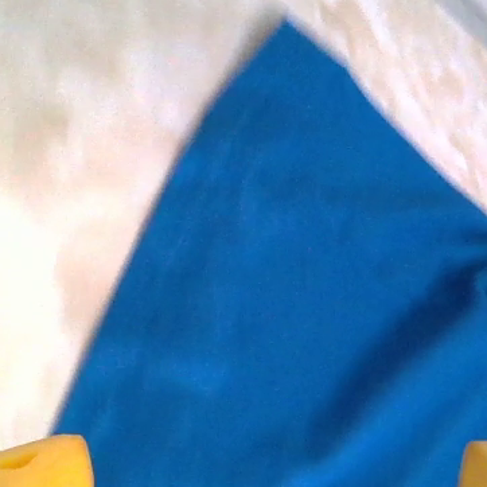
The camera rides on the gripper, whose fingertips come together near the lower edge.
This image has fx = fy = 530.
Prompt: Is the blue cloth near (323,322) on the left or right of the gripper as seen in the photo? Tell me briefly.
Response: Easy: right.

Prompt: How much further along its pointing direction must the tool tip go to reach the level of the blue cloth near (323,322)? Answer in a sentence.
Response: I'd say 15.7 centimeters.

